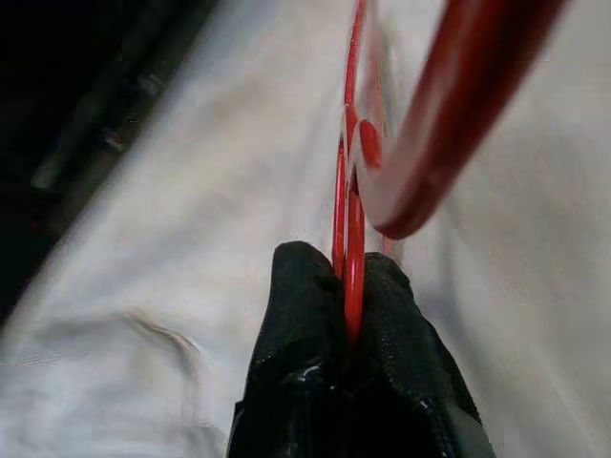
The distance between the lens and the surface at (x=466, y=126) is 82 millimetres.
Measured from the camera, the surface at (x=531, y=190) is 164 millimetres away.
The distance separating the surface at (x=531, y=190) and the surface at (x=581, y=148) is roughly 25 millimetres.
